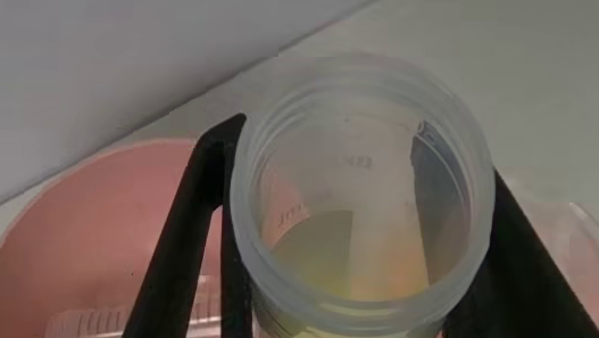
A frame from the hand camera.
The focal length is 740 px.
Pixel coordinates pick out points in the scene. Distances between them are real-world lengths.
### How far from pixel (109, 202) is pixel (595, 107)?
Just about 249 millimeters.

### From the camera, how far is pixel (595, 107)?
About 381 millimeters.

### distance camera pixel (109, 202)
That's 348 millimeters.

### camera to pixel (472, 48) distance pls
413 millimeters.

